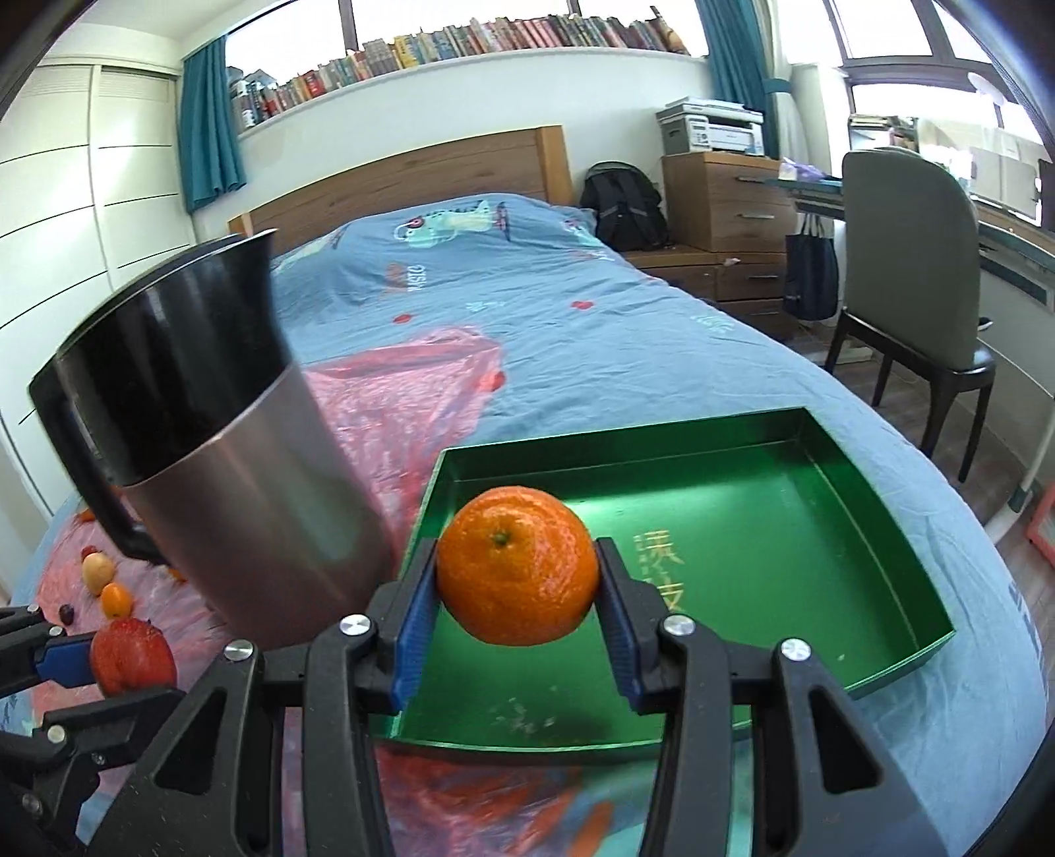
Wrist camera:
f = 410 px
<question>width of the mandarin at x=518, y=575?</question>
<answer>41 millimetres</answer>
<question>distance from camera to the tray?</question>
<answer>231 millimetres</answer>
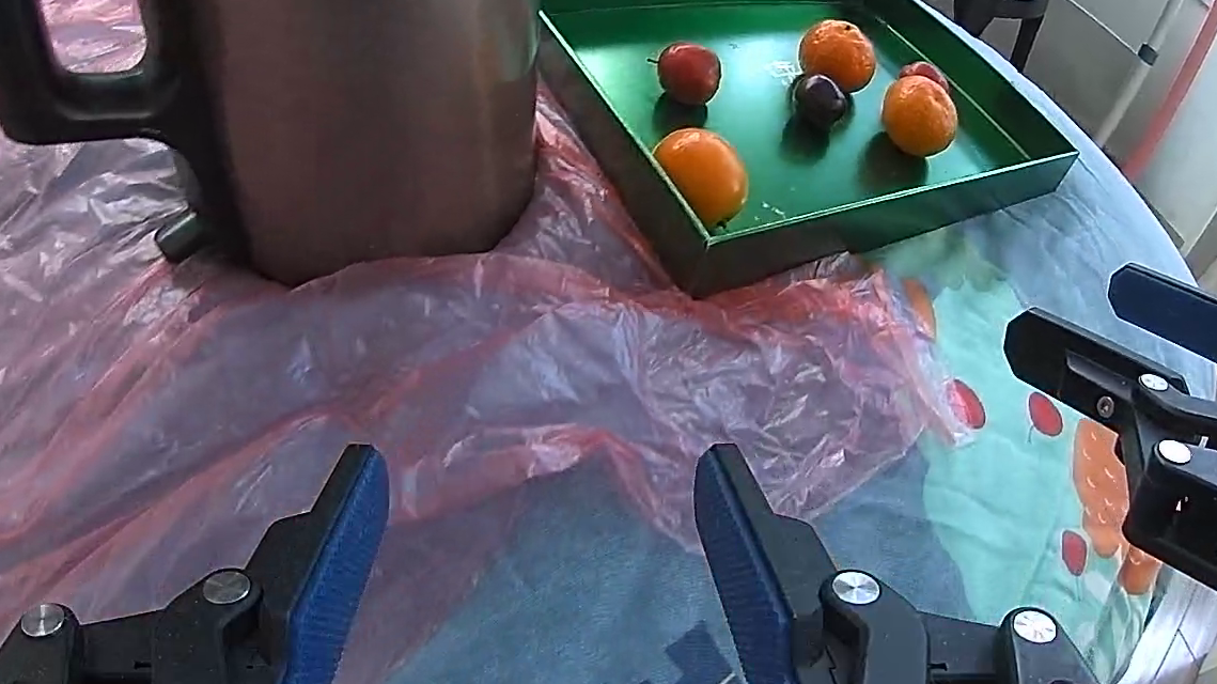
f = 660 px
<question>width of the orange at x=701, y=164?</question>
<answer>39 millimetres</answer>
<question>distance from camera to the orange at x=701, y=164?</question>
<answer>241 millimetres</answer>
